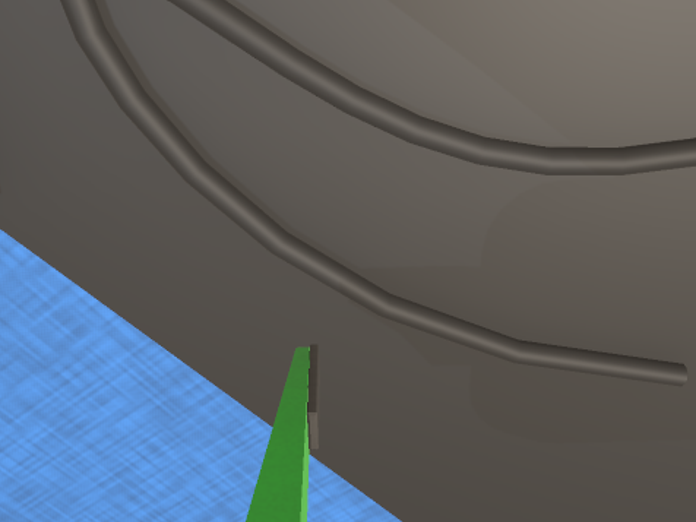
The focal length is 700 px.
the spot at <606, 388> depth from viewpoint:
7.1 inches
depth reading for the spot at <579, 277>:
6.4 inches
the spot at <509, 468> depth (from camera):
7.7 inches
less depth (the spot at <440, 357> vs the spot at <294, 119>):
the spot at <294, 119>
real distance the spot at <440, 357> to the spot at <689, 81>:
3.3 inches
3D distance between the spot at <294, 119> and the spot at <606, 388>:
4.2 inches
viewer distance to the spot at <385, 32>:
5.3 inches
